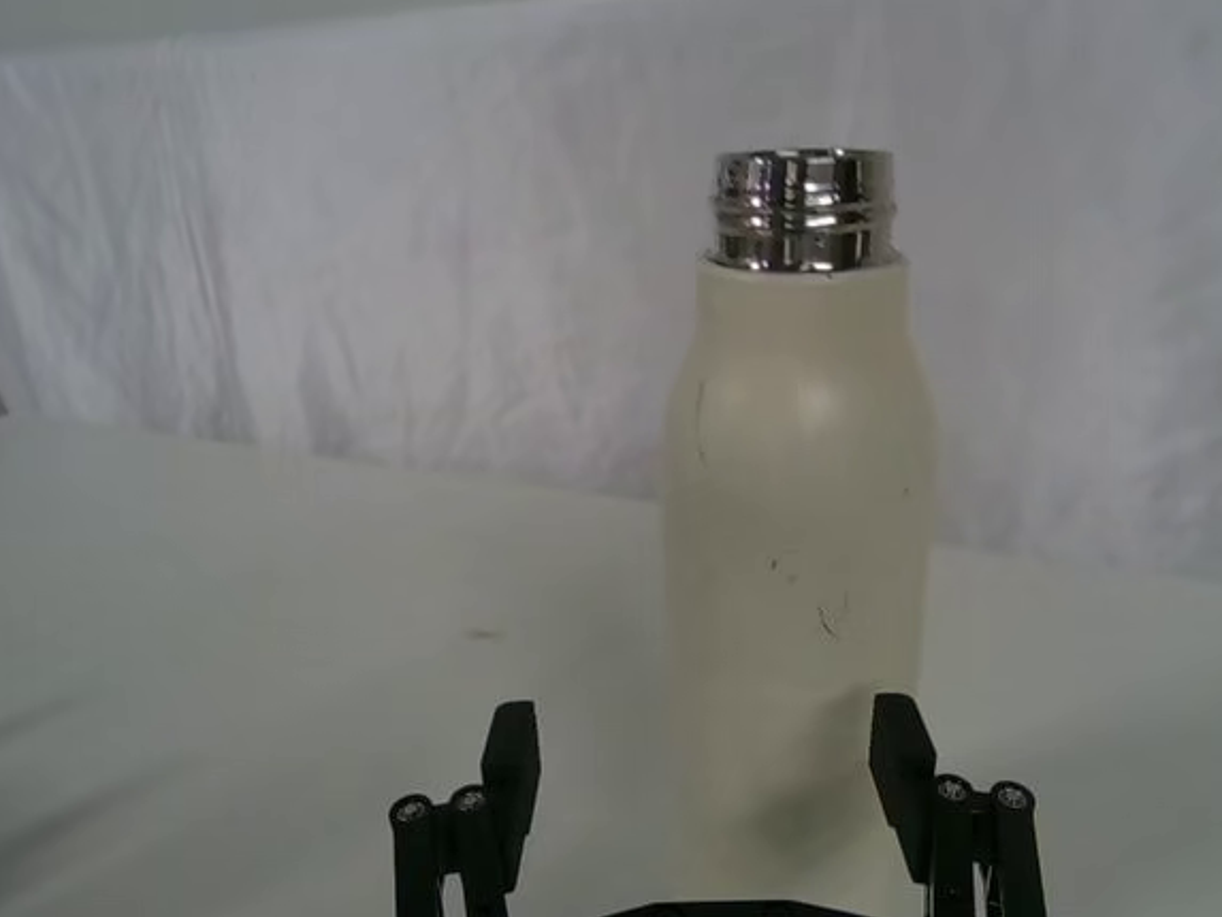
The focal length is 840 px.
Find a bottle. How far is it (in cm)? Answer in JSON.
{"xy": [800, 448], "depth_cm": 17.7}
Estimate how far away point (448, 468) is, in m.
0.688
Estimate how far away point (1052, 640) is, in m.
0.394
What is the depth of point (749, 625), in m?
0.191
